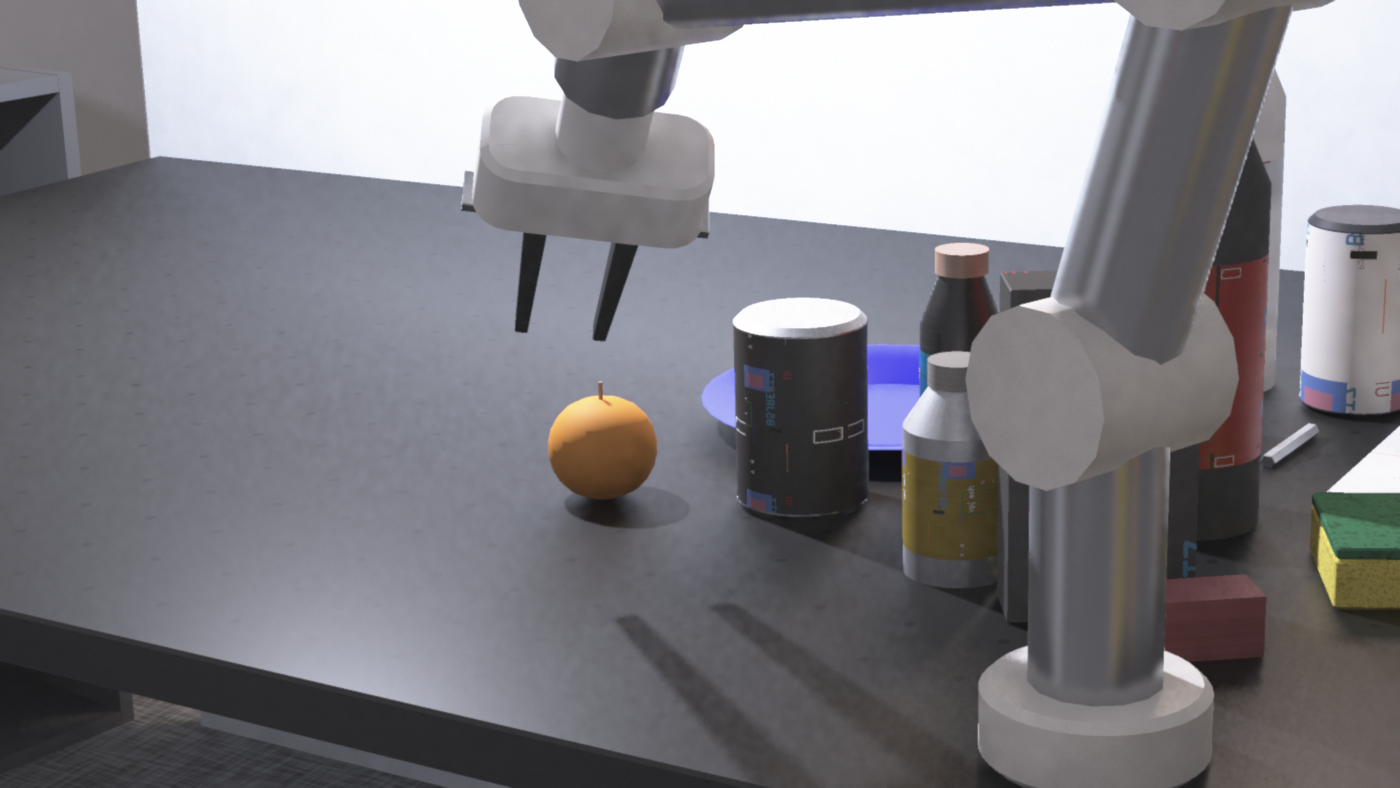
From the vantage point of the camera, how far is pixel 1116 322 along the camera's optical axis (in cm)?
97.0

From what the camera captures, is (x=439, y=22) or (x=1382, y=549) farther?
(x=439, y=22)

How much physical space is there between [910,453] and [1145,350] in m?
0.289

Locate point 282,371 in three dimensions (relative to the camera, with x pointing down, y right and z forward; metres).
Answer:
(-0.015, -0.285, 1.684)

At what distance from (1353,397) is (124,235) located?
3.560ft

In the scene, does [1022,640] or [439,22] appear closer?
[1022,640]

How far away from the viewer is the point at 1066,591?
1016 millimetres

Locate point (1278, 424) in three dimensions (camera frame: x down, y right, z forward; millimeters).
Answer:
(19, 354, 1510)

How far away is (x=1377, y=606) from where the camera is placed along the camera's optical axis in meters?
1.212

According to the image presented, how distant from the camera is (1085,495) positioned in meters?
1.001

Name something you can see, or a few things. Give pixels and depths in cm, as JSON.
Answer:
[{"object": "can", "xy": [1352, 313], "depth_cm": 149.5}]

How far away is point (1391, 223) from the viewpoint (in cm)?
148.3

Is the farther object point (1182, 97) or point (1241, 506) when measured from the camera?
point (1241, 506)

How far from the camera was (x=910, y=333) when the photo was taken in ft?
5.701

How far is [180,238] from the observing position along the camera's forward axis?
2.095 metres

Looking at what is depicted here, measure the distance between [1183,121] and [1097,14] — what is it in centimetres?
101.6

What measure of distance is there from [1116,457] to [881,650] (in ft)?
0.765

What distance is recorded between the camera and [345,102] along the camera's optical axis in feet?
7.623
